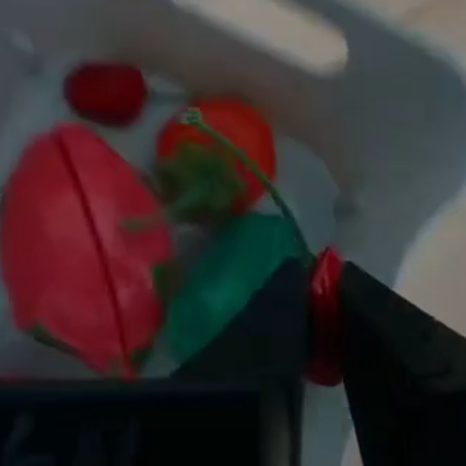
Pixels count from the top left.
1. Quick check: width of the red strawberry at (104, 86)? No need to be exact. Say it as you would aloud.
Three centimetres
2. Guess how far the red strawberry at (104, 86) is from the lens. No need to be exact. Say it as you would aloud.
Seventeen centimetres
